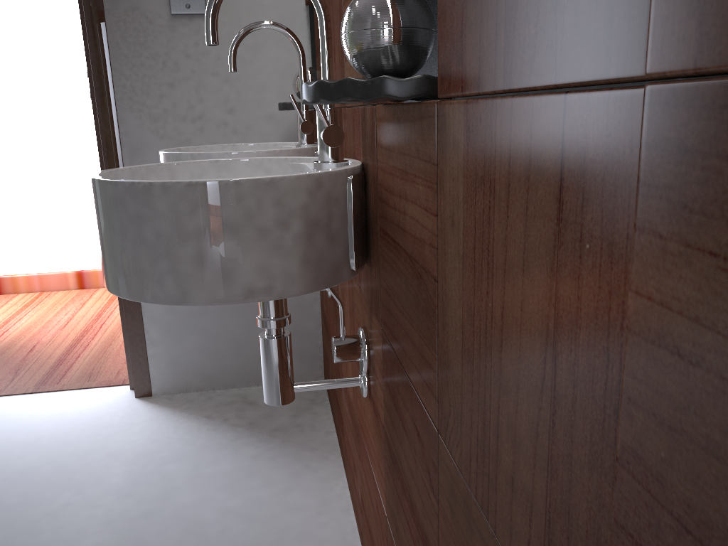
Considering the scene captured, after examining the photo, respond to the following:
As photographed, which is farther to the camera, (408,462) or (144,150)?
(144,150)

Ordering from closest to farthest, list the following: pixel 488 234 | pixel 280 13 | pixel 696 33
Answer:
1. pixel 696 33
2. pixel 488 234
3. pixel 280 13

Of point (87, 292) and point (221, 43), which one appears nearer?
point (221, 43)

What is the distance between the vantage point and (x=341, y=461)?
176 centimetres

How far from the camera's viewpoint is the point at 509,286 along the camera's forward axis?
16.0 inches

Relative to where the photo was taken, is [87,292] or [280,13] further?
[87,292]

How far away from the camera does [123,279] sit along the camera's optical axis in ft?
2.87

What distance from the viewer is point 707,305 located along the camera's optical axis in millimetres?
213

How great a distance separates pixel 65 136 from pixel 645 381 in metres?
3.71

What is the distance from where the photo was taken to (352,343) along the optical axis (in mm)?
1080

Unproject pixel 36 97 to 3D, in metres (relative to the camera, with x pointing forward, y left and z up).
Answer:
(3.36, 1.75, 0.94)

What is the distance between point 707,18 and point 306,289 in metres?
0.71

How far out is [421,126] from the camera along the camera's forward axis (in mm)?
604

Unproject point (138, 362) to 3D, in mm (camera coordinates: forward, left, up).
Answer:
(2173, 778, -307)

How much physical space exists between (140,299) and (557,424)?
2.17ft

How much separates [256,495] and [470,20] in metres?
1.43

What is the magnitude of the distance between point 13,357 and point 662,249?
2857 mm

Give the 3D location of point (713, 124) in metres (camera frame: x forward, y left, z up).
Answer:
(0.20, -0.11, 0.05)

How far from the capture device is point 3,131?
338 centimetres

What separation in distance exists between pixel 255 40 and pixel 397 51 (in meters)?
1.48

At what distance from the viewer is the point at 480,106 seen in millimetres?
436

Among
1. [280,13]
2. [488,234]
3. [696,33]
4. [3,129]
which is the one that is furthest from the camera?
[3,129]

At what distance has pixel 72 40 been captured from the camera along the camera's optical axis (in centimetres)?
332
